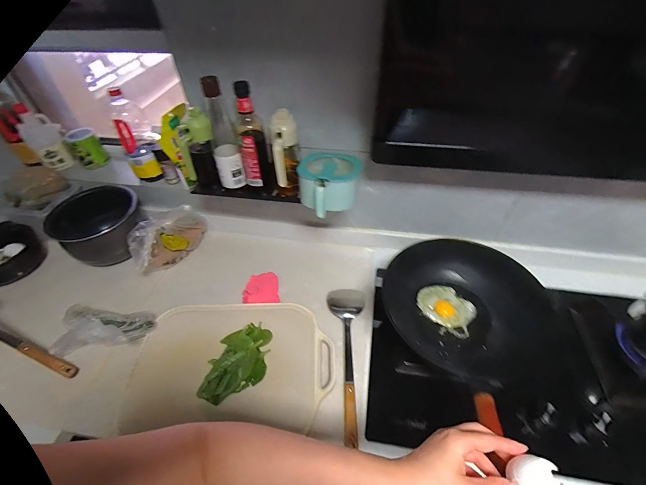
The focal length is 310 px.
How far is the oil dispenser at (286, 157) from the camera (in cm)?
71.4
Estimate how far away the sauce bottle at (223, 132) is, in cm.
69.9
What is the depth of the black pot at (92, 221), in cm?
91.2
